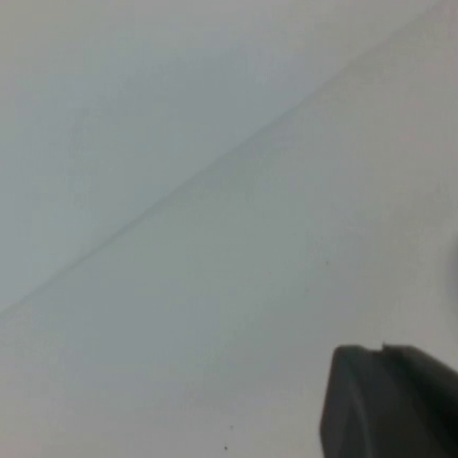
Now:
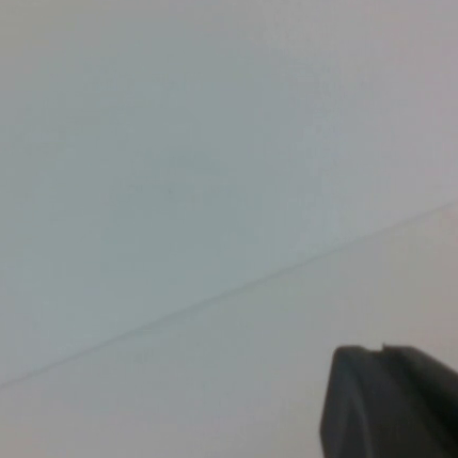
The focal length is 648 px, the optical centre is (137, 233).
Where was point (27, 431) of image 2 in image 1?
[7, 376]
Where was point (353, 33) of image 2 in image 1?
out of view
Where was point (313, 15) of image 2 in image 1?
out of view
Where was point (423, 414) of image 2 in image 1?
on the gripper
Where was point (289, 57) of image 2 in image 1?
out of view
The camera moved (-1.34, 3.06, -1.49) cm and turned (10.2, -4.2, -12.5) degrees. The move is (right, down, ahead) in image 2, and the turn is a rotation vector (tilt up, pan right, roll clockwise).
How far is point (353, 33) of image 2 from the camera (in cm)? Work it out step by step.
In image 1: out of view, so can't triangulate
Estimated depth ≈ 54.3 cm
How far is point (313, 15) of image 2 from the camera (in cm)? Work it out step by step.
In image 1: out of view, so can't triangulate
Estimated depth ≈ 52.9 cm
